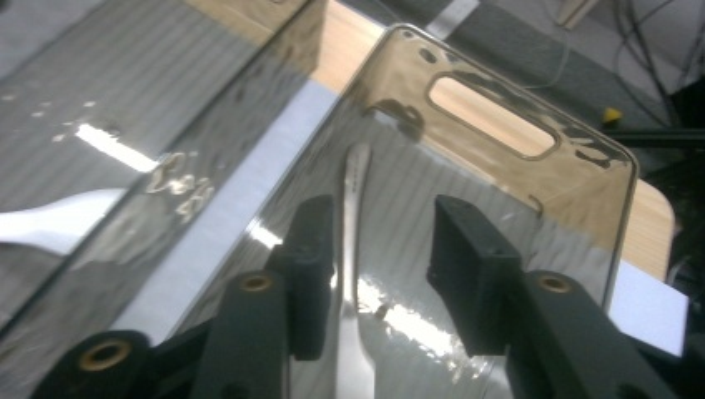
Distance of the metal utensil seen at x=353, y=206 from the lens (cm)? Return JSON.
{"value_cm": 23}
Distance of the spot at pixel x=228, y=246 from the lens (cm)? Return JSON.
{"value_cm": 21}
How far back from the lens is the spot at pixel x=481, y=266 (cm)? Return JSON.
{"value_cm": 7}
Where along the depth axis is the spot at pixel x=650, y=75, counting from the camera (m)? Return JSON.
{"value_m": 1.32}
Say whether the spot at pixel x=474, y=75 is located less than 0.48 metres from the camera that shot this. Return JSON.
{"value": true}
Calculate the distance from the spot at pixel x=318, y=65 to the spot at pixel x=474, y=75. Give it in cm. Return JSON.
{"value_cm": 12}
